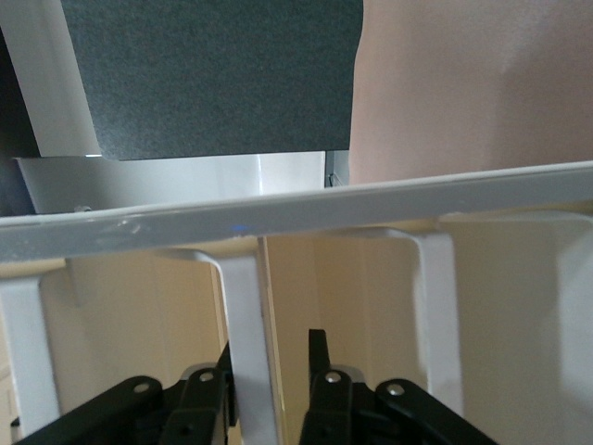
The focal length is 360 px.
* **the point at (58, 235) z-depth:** 0.104 metres
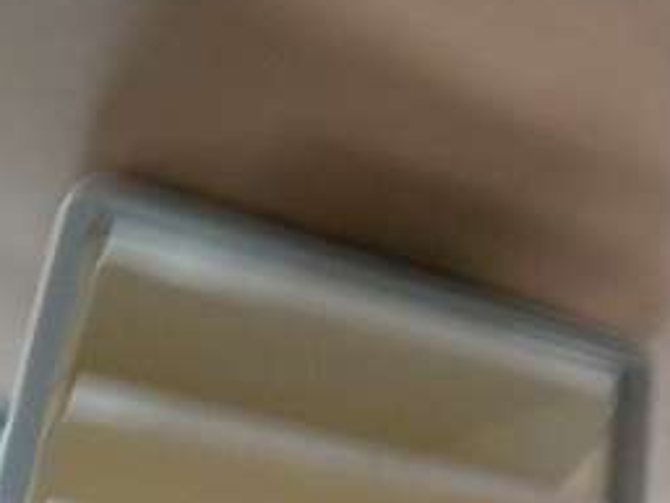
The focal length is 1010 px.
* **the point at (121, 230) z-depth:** 0.427 metres
